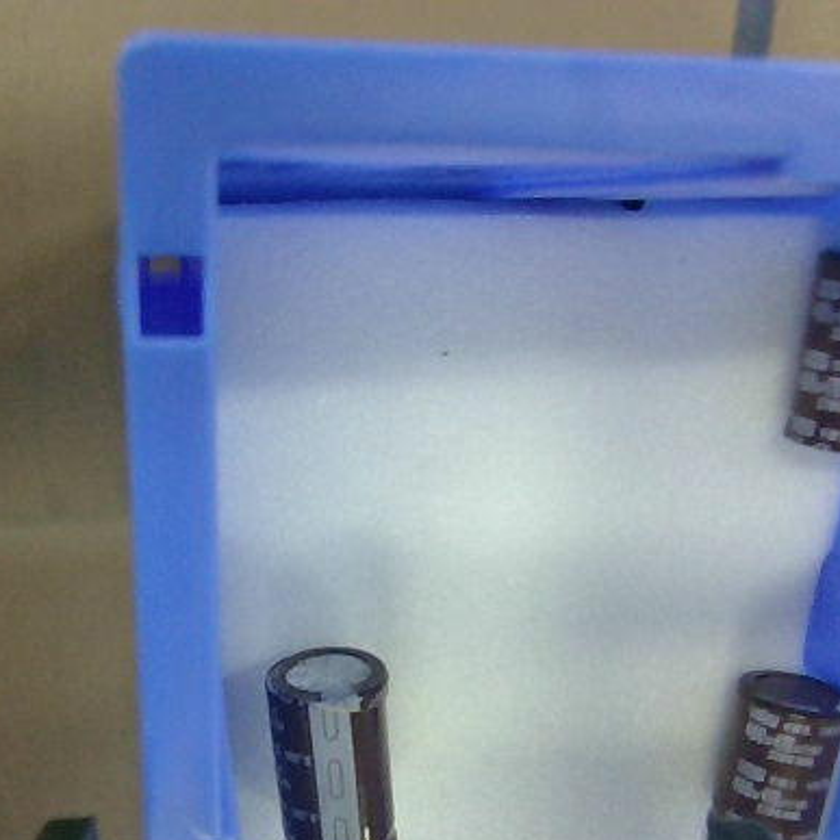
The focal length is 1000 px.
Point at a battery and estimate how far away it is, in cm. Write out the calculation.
Pixel: (326, 693)
Edge pixels: (276, 765), (387, 759)
Apparent size = √((387 − 276)² + (765 − 759)²) = 111 px
Real size ≈ 2.8 cm
Distance from the camera = focal length × real size ÷ apparent size = 1000 × 2.8 ÷ 111 = 25.2 cm
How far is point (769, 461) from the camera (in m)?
0.276
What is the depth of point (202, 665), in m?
0.153
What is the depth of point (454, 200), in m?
0.245
